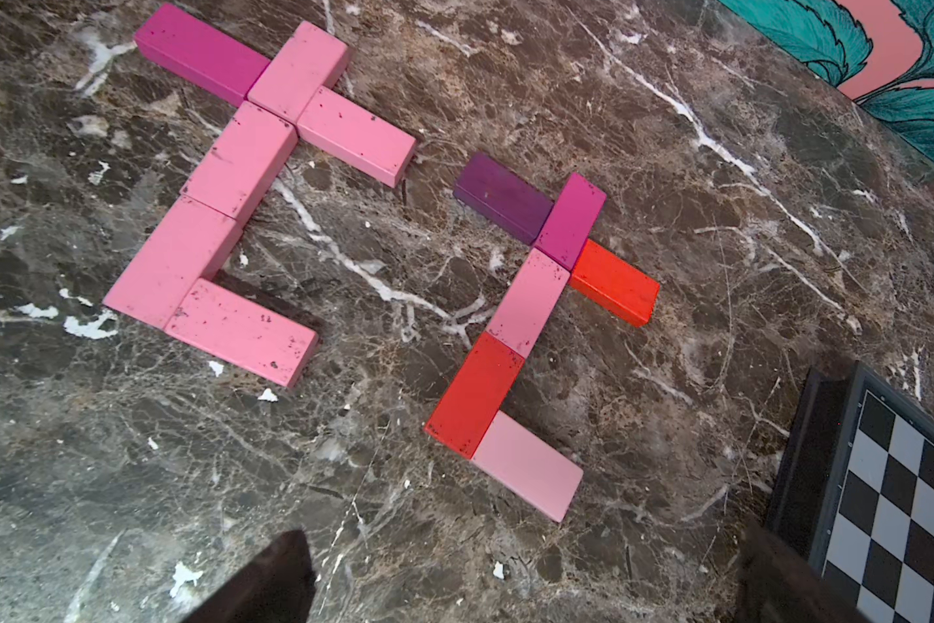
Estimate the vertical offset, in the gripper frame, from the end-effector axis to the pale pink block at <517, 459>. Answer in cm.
The gripper should go 9.5 centimetres down.
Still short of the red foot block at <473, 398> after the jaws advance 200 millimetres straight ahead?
no
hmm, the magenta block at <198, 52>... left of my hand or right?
Left, I think.
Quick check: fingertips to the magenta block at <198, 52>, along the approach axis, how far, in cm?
Roughly 21.1 centimetres.
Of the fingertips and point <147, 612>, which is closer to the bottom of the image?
Point <147, 612> is closer to the bottom edge than the fingertips.
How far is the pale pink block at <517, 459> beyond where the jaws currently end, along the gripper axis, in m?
Roughly 0.120 metres ahead of the tips.
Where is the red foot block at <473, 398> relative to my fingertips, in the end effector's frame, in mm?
Move 29 millimetres to the left, 68 millimetres down and 134 millimetres forward.
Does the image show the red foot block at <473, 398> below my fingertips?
No.
